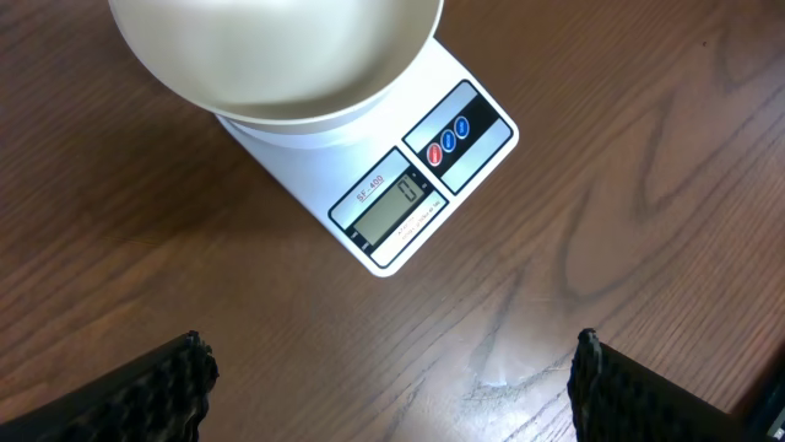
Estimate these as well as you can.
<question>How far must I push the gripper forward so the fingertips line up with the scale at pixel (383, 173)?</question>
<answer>about 190 mm</answer>
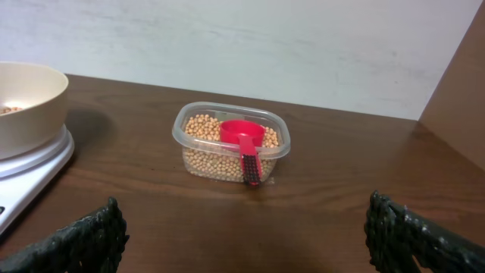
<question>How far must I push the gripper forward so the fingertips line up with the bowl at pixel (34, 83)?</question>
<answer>about 262 mm</answer>
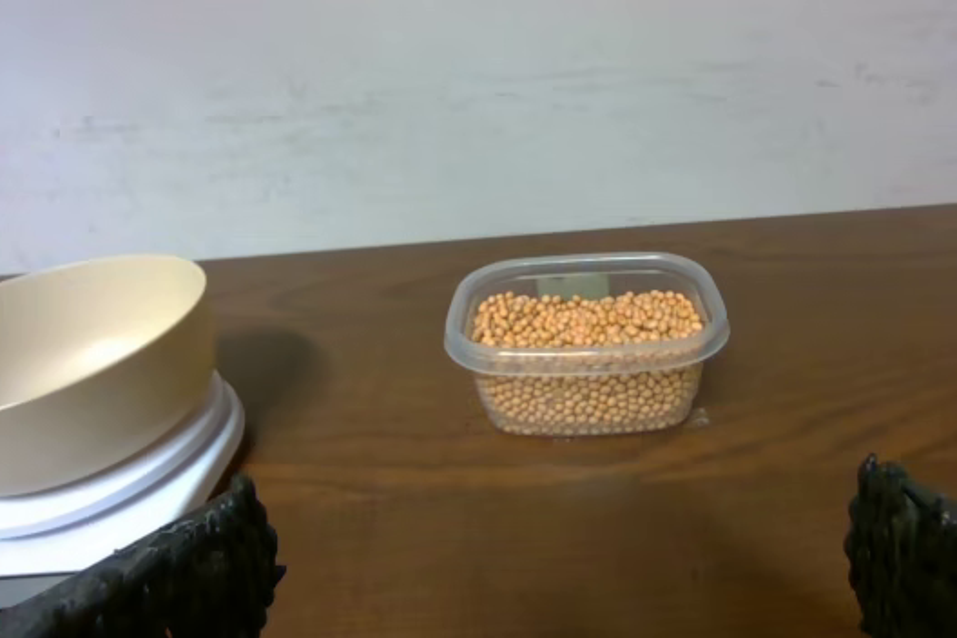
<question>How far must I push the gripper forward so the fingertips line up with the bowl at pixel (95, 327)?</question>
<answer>about 266 mm</answer>
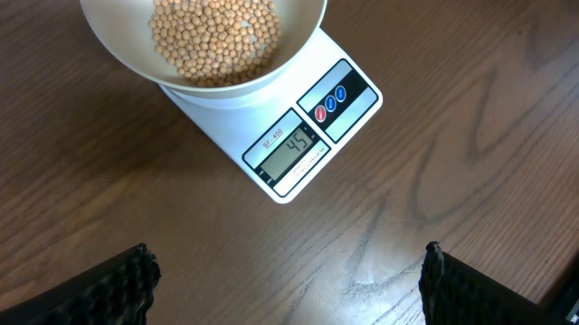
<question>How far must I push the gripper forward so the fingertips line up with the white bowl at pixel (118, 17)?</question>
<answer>about 173 mm</answer>
